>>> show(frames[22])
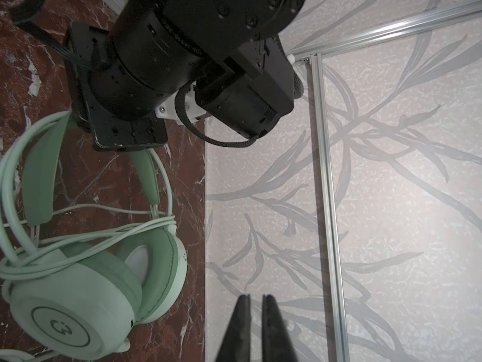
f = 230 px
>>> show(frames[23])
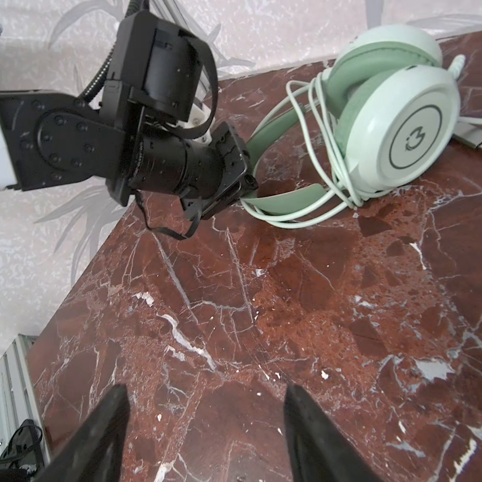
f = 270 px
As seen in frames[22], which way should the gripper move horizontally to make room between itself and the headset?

right

